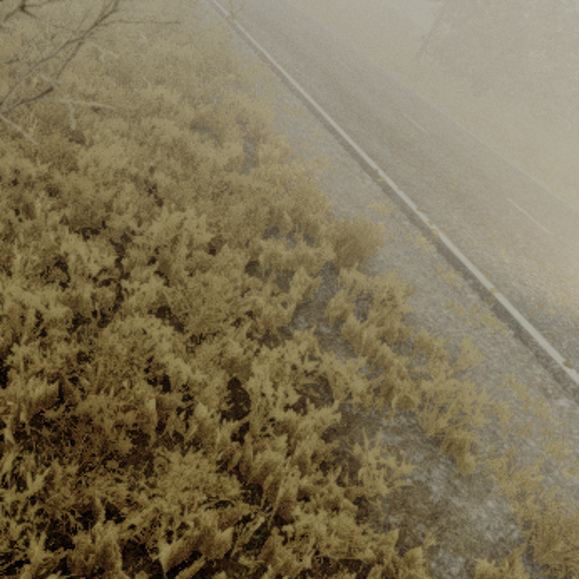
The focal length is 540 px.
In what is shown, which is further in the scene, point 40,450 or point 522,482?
point 522,482

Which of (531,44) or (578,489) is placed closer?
(578,489)

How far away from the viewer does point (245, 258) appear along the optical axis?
633 centimetres

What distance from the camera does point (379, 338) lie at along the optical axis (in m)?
6.29

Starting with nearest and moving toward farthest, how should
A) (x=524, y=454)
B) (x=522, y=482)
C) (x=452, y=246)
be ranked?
(x=522, y=482) < (x=524, y=454) < (x=452, y=246)

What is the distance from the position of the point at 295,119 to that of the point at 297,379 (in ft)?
27.1

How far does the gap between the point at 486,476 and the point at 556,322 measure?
3.85 meters

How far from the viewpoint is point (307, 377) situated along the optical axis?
5470mm

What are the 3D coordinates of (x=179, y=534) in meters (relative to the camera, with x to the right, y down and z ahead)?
(-0.75, 1.65, 3.77)

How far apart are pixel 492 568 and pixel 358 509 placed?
1048mm

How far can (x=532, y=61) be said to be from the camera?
79.6ft

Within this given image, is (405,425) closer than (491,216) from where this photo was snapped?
Yes

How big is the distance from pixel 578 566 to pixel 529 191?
1156 centimetres

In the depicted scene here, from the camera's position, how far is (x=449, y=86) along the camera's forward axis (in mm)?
23751

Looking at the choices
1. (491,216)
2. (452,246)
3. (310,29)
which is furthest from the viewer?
(310,29)

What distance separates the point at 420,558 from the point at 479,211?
27.2ft

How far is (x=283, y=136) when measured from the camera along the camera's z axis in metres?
9.84

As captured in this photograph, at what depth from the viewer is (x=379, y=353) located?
18.5 feet

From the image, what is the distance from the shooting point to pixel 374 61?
2449 centimetres

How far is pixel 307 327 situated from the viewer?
6045 millimetres

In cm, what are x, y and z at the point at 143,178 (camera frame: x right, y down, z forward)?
(-195, -151, 706)

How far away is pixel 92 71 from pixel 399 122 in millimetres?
8640

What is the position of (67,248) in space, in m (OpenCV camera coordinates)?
(-2.03, -0.39, 4.89)
